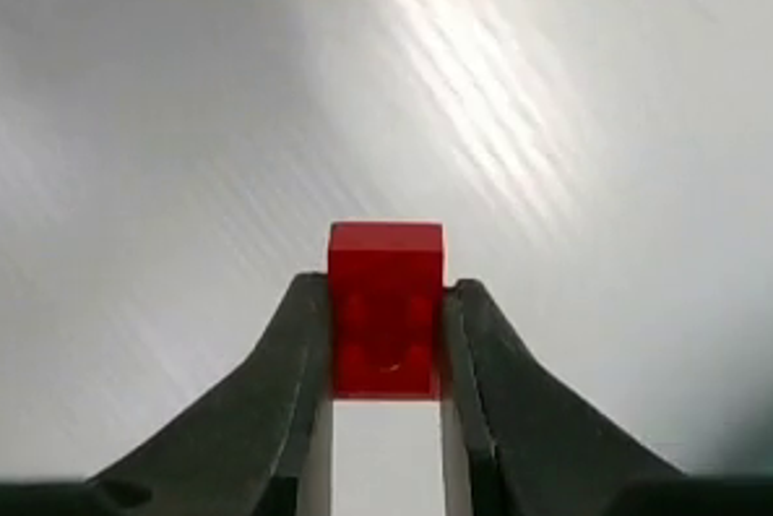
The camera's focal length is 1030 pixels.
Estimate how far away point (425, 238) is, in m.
0.14
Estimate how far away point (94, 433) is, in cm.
26.9
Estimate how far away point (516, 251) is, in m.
0.27
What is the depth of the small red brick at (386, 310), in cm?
13.9
